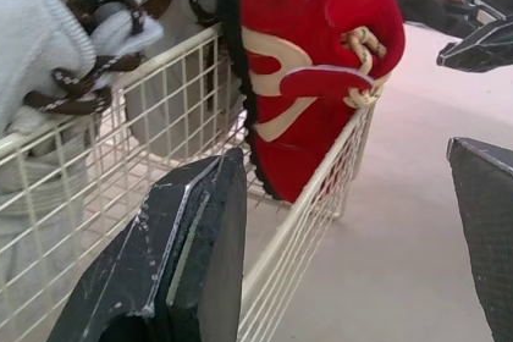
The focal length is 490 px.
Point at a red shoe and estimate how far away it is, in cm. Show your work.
Location: (308, 10)
Endpoints: (228, 49), (397, 63)
Span in pixels = √((397 - 228)² + (63 - 49)²) = 170 px
True span ≈ 7.7 cm
Distance from the camera = focal length × true span / span in pixels = 490 × 7.7 / 170 = 22.2 cm
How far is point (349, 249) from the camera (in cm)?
30.1
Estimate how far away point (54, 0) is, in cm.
12.5
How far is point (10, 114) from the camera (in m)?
0.131
